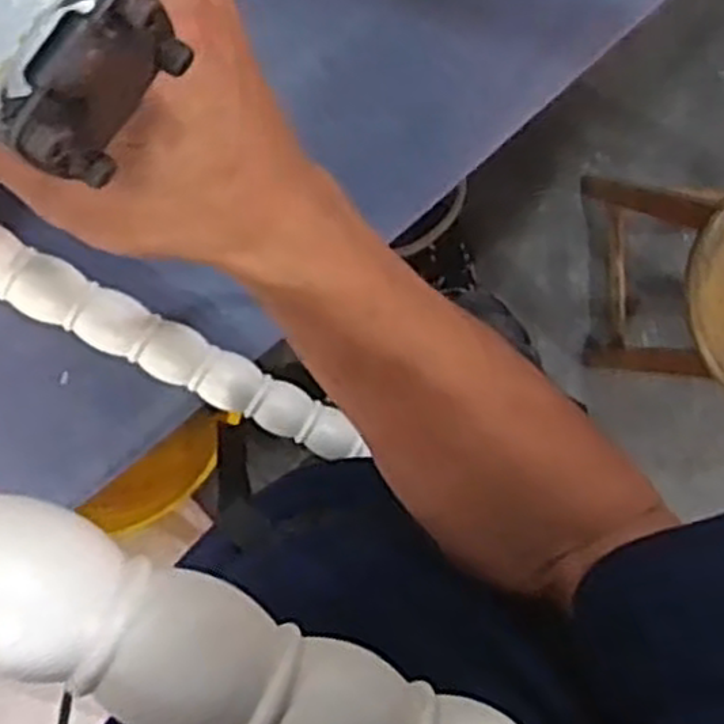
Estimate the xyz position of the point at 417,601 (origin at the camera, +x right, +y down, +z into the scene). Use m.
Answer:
(0.026, 0.105, 0.433)

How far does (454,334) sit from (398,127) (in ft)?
1.255

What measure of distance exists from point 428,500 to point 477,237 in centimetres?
109.0

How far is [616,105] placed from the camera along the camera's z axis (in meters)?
1.365

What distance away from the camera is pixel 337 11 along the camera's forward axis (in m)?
0.661

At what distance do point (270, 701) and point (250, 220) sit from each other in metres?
0.128

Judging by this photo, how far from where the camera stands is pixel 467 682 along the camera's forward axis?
38.3 cm

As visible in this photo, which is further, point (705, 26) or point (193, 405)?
point (705, 26)

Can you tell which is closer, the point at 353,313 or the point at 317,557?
the point at 353,313

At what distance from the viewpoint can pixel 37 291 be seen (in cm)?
63.2

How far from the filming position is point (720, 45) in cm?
139.8

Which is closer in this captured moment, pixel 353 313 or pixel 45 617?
pixel 45 617

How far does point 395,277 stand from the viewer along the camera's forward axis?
1.085ft

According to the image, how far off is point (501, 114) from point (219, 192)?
0.467m

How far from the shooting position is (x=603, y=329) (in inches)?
53.42

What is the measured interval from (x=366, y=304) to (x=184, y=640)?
0.415 ft

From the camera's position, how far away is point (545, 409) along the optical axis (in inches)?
14.73

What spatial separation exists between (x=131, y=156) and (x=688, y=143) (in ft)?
4.181

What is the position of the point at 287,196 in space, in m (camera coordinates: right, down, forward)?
(-0.023, -0.051, 0.287)

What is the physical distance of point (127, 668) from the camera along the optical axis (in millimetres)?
234

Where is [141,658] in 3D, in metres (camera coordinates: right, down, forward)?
(-0.050, 0.067, 0.233)

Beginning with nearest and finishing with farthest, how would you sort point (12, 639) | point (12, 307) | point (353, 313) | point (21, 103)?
point (21, 103), point (12, 639), point (353, 313), point (12, 307)

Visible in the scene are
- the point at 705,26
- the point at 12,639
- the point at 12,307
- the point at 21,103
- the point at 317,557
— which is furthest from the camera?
the point at 705,26
